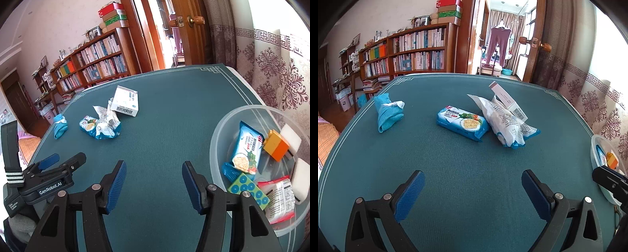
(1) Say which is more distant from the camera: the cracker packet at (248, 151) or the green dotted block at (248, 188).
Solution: the cracker packet
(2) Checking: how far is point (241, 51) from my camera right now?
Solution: 46.3 centimeters
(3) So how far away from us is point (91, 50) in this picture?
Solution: 114.7 centimeters
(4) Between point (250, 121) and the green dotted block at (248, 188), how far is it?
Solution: 13.5 centimeters
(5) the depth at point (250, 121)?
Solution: 18.1 centimeters
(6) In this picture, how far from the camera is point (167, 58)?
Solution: 256.5 centimeters
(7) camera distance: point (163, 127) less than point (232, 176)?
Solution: no
